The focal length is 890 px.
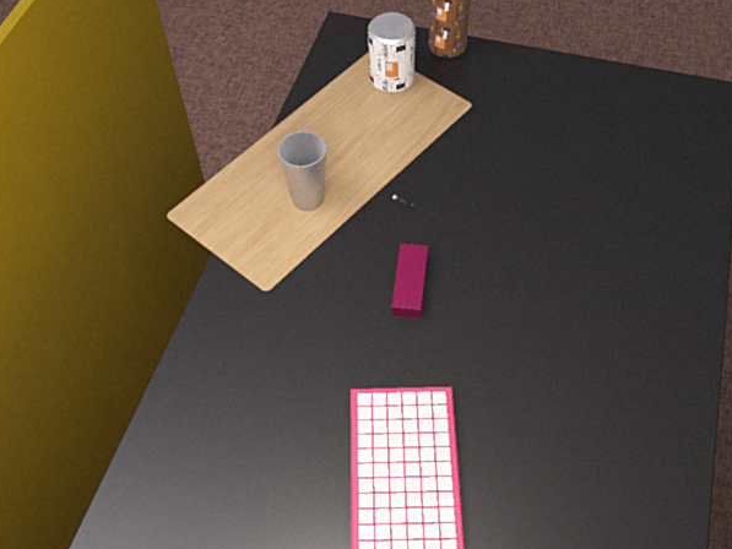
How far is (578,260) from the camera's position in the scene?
1263 mm

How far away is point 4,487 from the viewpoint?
5.122ft

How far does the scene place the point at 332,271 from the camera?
1.263m

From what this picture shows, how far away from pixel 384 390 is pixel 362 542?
19.9 cm

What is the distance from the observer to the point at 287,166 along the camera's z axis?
123.5cm

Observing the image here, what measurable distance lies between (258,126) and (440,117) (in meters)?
1.262

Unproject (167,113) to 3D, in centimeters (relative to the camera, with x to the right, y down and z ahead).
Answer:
(-41.7, -33.8, 185.8)

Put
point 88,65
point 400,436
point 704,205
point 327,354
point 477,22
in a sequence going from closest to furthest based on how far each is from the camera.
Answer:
point 400,436, point 327,354, point 704,205, point 88,65, point 477,22

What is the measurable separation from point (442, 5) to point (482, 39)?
5.61 inches

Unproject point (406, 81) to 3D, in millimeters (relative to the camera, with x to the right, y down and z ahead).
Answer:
(66, -316, 1448)

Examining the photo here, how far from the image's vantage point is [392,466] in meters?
1.077

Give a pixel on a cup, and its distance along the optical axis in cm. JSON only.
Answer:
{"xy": [304, 178], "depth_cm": 125.1}

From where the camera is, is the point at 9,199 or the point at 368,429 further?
the point at 9,199

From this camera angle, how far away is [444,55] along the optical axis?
4.914ft

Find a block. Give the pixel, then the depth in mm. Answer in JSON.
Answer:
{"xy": [410, 281], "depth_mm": 1221}

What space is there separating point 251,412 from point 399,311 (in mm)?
239

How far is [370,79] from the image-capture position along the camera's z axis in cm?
146.6

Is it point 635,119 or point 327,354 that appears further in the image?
point 635,119

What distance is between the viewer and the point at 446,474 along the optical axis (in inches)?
42.09

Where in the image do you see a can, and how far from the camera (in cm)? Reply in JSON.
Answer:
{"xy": [391, 52], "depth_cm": 138.6}

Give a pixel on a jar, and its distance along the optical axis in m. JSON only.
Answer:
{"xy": [449, 15], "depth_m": 1.427}
